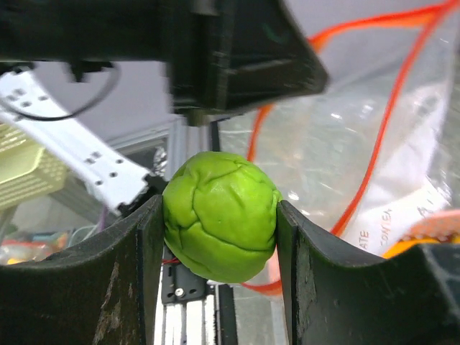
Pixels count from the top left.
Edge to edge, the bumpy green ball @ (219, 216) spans 5.2 cm.
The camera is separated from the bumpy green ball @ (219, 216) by 12.6 cm.
